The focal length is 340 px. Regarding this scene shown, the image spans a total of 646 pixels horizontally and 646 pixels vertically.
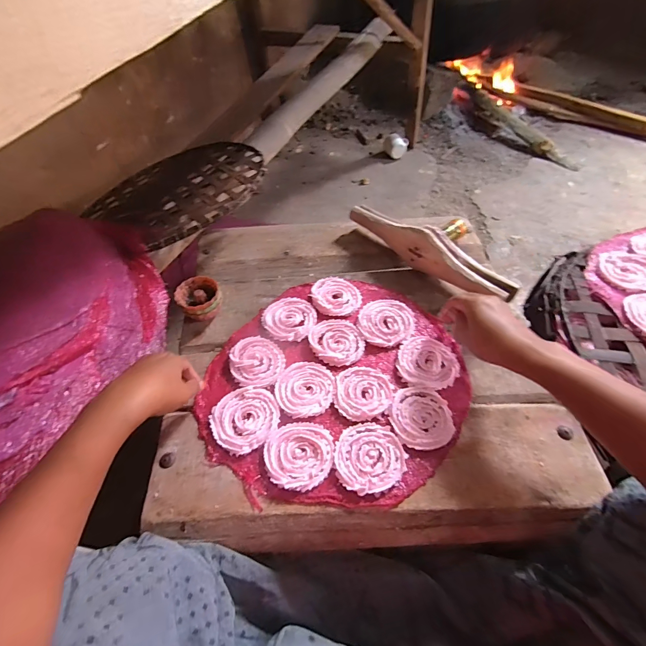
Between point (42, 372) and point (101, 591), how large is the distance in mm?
217

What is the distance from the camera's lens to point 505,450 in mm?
403

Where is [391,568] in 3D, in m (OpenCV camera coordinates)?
(0.086, 0.308, 0.431)

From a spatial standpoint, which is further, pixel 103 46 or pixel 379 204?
pixel 379 204

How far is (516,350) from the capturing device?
1.217ft

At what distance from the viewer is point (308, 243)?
2.030ft

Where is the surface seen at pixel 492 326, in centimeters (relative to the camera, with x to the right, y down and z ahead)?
(19.2, 0.4, 39.1)

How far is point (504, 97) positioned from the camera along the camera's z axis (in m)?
1.59

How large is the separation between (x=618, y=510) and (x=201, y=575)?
406mm

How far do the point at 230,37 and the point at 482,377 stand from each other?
4.937 ft

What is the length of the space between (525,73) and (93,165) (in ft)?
6.34

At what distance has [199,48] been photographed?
47.24 inches

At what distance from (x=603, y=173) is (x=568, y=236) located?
1.362 feet

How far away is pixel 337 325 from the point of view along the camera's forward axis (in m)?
0.51

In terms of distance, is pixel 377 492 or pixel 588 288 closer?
pixel 377 492

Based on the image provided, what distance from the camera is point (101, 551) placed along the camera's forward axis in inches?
12.76

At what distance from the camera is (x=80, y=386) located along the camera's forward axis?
0.38 m

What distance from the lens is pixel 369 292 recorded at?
0.55 meters

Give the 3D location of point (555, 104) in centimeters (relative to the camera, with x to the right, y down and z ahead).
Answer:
(102.3, -95.9, 151.5)

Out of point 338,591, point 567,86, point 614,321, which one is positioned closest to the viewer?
point 338,591

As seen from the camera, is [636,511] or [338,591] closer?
[636,511]

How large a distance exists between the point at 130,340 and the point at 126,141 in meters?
0.84

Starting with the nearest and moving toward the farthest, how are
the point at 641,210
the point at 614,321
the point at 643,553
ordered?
1. the point at 643,553
2. the point at 614,321
3. the point at 641,210
